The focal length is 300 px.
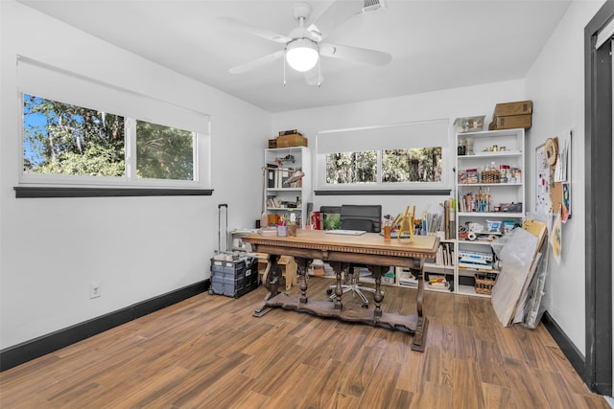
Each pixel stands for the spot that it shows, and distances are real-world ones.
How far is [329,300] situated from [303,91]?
8.62 feet

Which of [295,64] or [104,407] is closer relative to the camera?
[104,407]

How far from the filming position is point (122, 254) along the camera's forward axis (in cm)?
275

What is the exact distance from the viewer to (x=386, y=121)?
421 centimetres

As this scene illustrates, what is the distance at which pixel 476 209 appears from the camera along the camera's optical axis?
11.8 feet

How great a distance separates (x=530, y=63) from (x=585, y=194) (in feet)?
6.52

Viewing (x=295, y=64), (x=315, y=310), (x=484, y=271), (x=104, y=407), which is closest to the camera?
(x=104, y=407)

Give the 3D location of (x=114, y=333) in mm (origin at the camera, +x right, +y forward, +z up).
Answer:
(-1624, 2541, -1093)

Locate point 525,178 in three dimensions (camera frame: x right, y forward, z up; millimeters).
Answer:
(2430, 3352, 288)

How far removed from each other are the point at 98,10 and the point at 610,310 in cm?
386

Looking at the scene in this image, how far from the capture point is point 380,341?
240 centimetres

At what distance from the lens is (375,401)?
5.55 feet

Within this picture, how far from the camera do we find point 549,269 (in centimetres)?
261

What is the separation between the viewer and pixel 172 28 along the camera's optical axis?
7.93 ft

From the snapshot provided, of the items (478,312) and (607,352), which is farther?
(478,312)

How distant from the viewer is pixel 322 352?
2234 mm

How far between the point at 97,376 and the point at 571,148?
11.6ft

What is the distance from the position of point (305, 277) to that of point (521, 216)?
2.52m

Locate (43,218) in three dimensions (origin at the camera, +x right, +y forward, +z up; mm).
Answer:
(-1939, 2217, -106)

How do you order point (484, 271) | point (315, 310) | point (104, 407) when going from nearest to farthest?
point (104, 407), point (315, 310), point (484, 271)

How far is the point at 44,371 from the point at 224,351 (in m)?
1.16

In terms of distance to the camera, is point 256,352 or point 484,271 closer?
point 256,352

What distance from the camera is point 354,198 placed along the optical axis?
442cm
